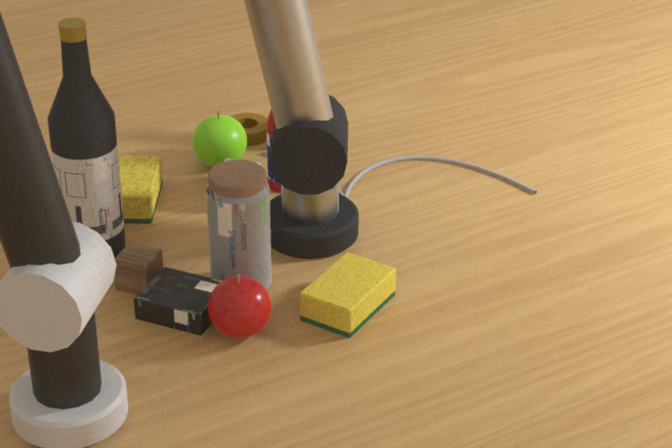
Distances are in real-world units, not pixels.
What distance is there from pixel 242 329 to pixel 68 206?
269 mm

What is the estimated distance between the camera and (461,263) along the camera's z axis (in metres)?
1.733

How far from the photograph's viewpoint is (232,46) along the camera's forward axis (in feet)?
7.452

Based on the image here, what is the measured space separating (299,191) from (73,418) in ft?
1.372

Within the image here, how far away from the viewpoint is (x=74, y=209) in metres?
1.673

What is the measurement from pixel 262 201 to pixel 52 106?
0.262 metres

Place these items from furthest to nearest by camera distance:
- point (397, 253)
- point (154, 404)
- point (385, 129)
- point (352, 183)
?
point (385, 129) → point (352, 183) → point (397, 253) → point (154, 404)

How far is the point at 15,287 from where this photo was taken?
1.349 metres

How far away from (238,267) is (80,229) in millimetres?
269

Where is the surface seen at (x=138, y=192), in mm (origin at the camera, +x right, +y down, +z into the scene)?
(-245, -40, 1796)

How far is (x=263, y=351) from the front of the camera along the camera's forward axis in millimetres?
1578

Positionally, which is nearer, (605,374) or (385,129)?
(605,374)

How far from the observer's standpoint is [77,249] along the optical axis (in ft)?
4.514

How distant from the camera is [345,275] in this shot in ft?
5.381

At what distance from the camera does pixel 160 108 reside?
208.6 cm

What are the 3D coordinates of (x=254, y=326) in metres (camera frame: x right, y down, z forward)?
(-0.089, 0.111, 1.572)

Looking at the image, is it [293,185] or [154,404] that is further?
[293,185]
